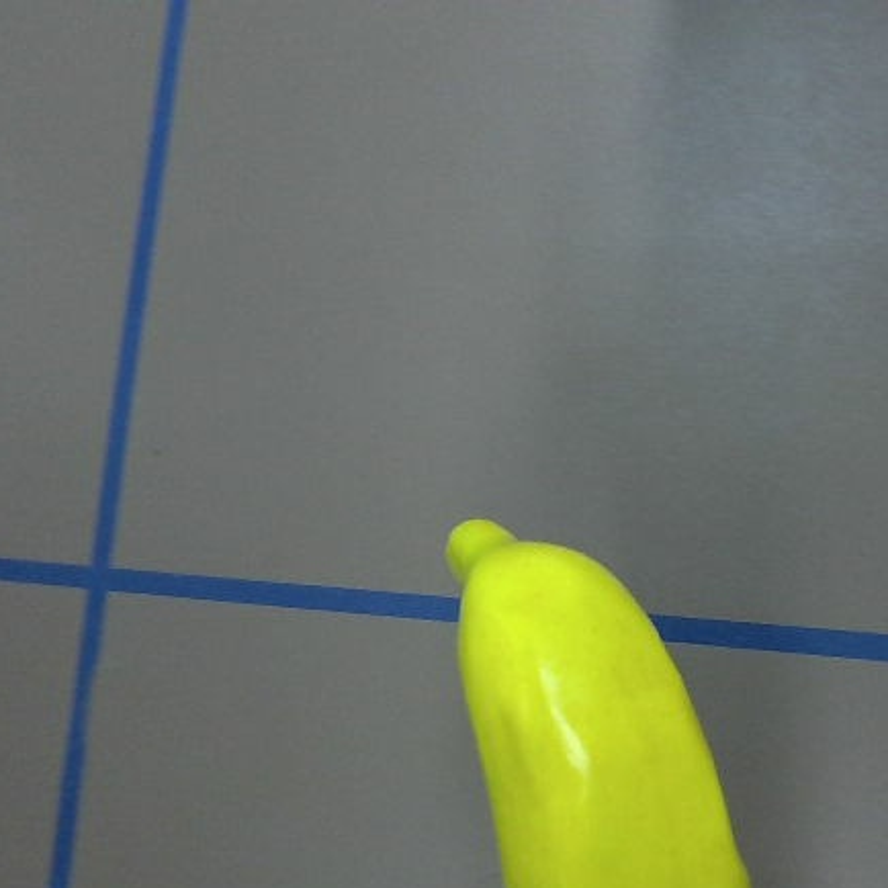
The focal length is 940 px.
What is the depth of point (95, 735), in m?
0.403
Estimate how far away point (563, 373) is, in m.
0.390
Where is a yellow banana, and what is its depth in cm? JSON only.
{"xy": [623, 870], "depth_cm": 13.7}
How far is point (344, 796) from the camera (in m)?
0.381
